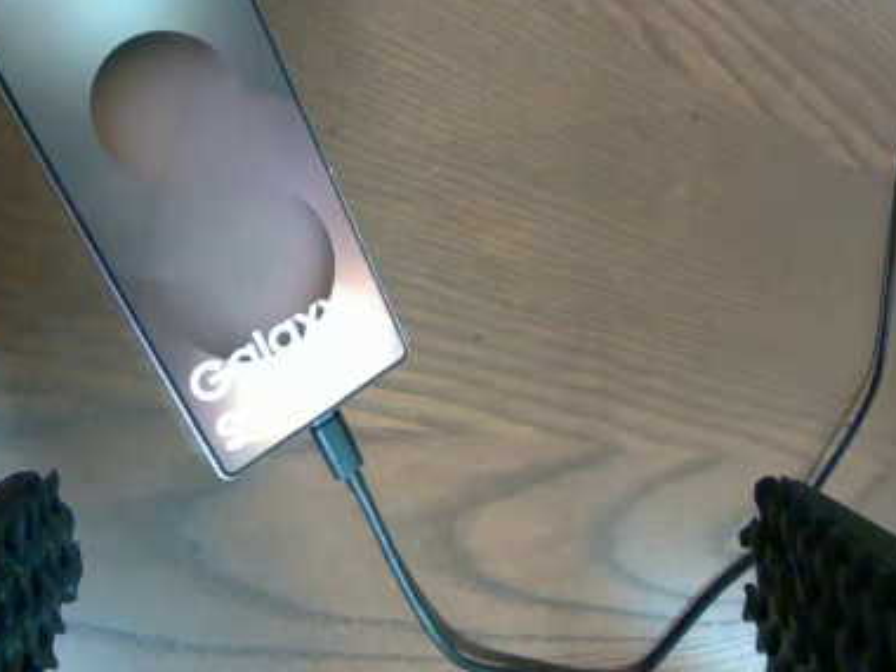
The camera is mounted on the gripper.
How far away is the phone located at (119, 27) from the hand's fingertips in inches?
about 7.0 inches
